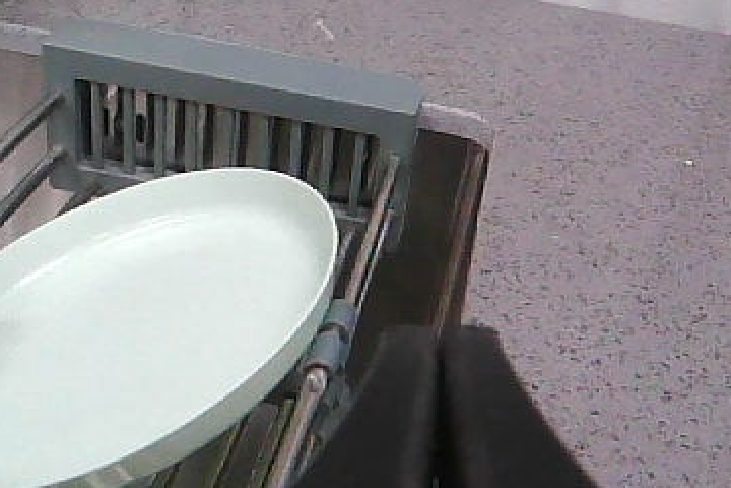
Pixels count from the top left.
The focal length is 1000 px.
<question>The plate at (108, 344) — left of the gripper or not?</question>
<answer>Yes</answer>
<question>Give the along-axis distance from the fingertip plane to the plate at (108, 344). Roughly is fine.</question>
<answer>0.25 meters</answer>
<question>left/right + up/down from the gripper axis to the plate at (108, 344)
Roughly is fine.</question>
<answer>Left 0.13 meters, down 0.15 meters</answer>
